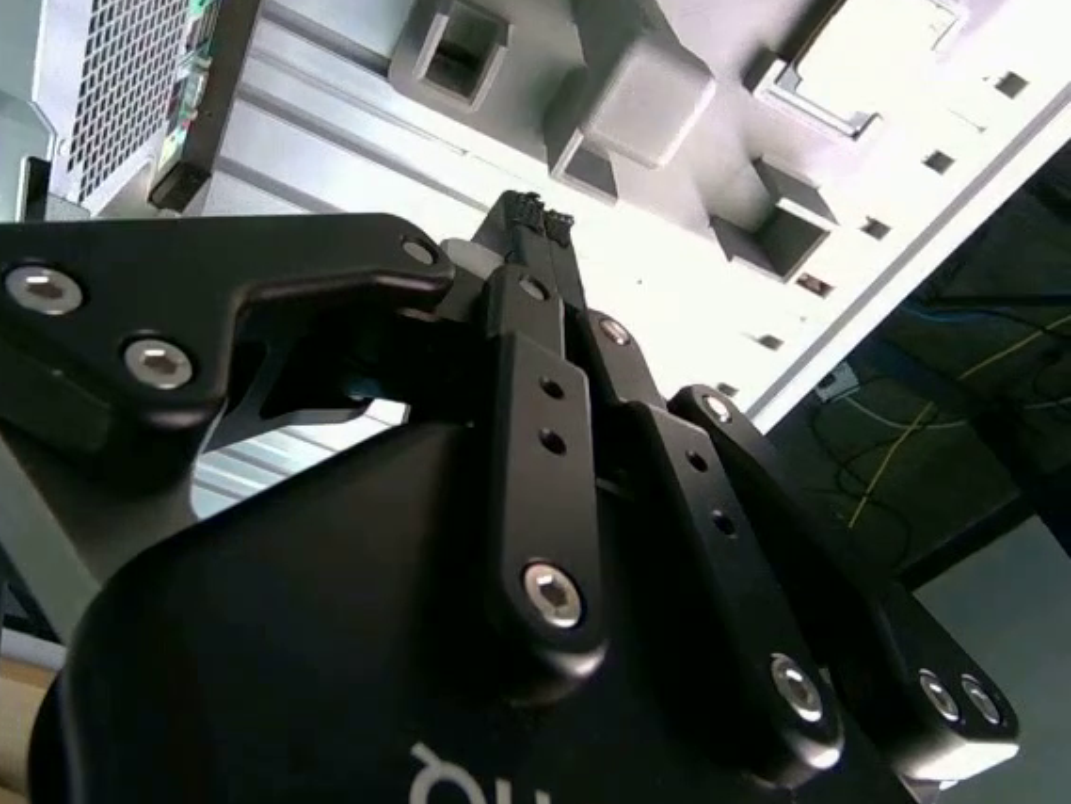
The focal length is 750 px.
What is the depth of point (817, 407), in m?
1.488
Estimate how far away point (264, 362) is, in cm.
10.1
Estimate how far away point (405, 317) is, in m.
0.116
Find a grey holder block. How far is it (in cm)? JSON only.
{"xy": [800, 221], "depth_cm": 34.4}
